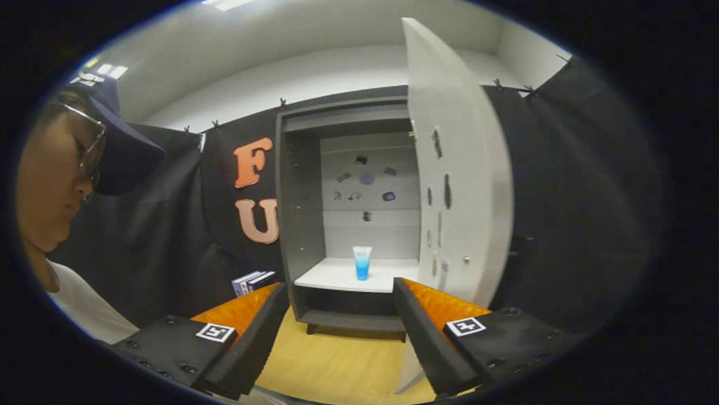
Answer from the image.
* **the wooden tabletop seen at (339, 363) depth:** 588 millimetres.
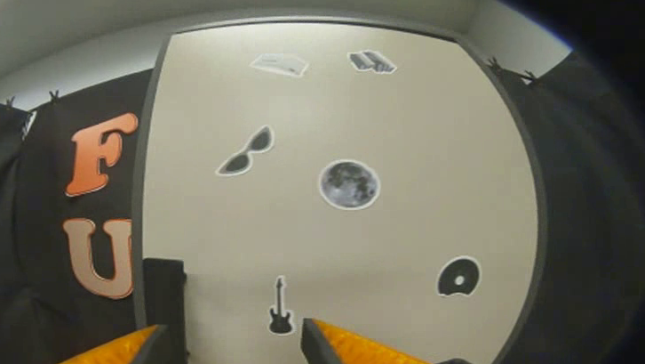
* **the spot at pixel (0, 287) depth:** 480 millimetres.
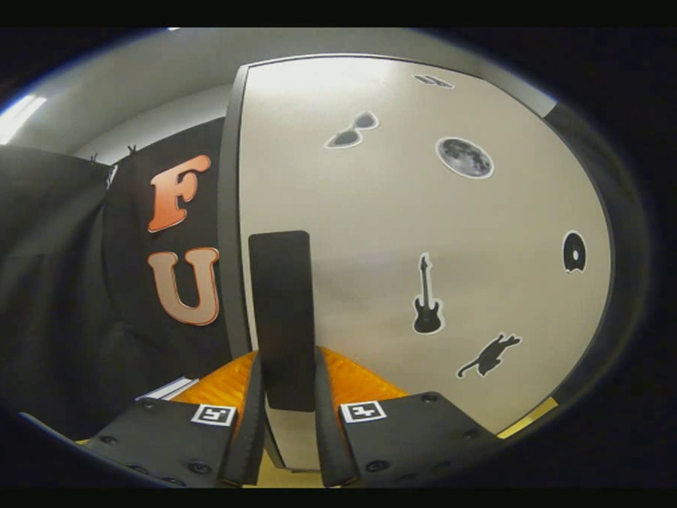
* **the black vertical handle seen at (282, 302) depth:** 114 millimetres.
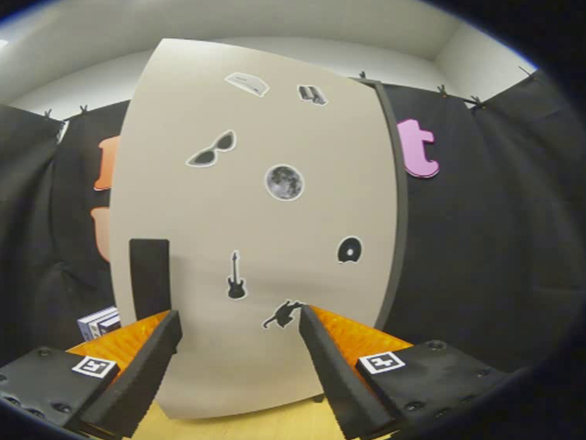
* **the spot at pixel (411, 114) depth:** 865 millimetres.
